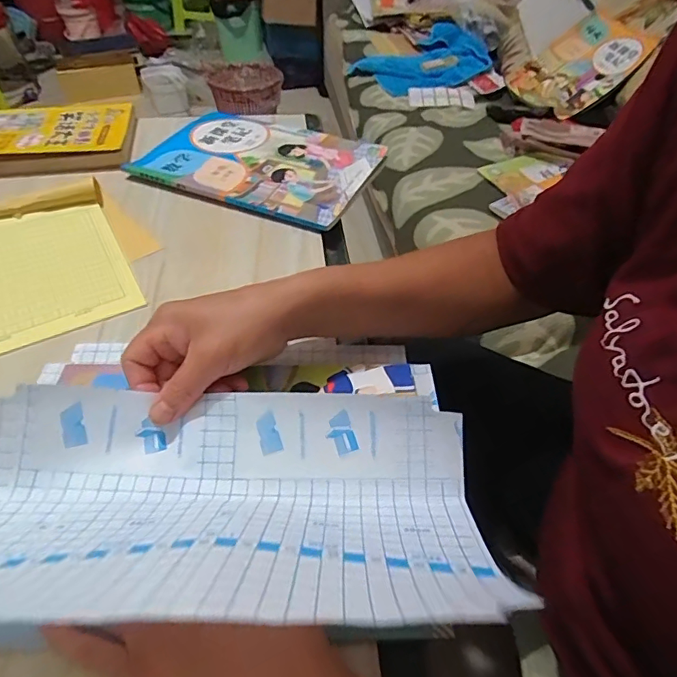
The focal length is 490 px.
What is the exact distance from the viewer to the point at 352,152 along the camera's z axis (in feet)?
1.964

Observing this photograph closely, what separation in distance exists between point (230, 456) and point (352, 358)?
129mm

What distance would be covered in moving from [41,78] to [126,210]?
2.337 meters

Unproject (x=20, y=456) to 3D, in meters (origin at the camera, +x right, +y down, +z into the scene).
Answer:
(-0.194, 0.072, 0.299)

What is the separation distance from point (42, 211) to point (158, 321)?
11.22 inches

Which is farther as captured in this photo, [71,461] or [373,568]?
[71,461]

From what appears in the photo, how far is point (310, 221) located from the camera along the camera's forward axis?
506 millimetres

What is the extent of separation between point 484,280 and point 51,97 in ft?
8.628

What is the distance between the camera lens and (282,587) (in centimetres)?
18.7

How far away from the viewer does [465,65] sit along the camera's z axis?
123.4 cm

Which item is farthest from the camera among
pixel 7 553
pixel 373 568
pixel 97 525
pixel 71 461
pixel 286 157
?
pixel 286 157

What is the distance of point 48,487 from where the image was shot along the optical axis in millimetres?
298

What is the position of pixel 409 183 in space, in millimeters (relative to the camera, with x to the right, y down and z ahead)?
(132, -285, 903)

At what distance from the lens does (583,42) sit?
3.552 feet

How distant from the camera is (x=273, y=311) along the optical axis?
1.060 feet

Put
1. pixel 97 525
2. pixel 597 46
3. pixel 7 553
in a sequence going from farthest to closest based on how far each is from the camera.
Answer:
pixel 597 46 > pixel 97 525 > pixel 7 553

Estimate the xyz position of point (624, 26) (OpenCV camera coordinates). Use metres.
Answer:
(0.640, -0.700, 1.098)

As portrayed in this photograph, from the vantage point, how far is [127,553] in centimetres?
22.5

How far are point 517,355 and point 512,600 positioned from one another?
1.769ft

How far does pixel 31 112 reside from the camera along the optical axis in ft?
2.099

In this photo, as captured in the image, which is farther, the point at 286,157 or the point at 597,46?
the point at 597,46

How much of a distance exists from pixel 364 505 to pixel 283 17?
2.238 m
